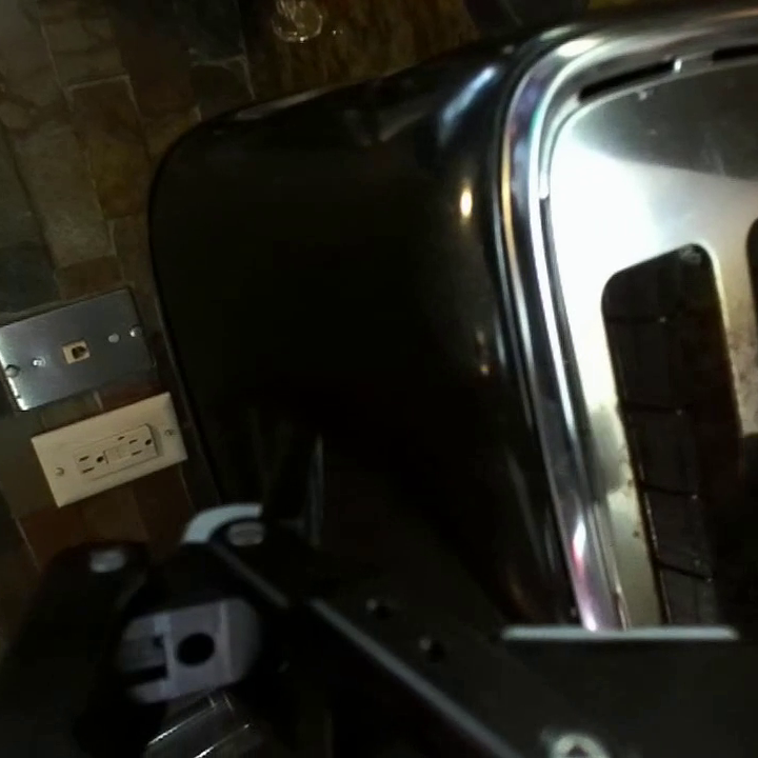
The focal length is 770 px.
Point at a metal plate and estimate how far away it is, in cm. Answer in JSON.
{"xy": [72, 348], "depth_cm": 63.7}
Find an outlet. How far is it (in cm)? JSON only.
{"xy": [95, 454], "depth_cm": 68.1}
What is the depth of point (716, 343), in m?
0.185
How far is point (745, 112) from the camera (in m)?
0.181
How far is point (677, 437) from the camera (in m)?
0.199
